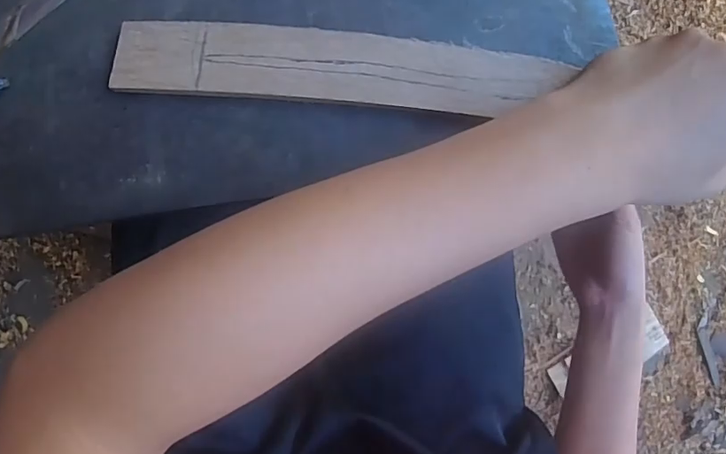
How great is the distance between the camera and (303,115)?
24.7cm

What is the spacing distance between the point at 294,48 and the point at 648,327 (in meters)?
0.978

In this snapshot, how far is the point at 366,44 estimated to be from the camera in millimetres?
240

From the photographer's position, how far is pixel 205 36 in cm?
23.6

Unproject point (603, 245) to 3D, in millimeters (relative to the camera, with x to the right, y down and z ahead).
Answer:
(193, 14, 408)

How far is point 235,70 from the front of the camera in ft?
0.774

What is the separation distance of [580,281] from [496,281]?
0.309 feet

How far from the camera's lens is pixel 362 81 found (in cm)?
24.0

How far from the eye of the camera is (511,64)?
0.799ft

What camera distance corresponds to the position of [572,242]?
441mm

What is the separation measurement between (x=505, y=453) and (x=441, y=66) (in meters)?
0.297

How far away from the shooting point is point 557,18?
258mm

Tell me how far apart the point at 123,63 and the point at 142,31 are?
1.8 cm

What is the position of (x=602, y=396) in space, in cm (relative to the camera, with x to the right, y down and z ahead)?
(19.7, 13.6, 39.9)

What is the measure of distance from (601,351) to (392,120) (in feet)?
0.922

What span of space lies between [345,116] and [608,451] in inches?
13.48

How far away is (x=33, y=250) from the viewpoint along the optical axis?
92.2cm

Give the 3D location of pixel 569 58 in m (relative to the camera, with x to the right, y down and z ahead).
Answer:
(0.107, -0.086, 0.257)
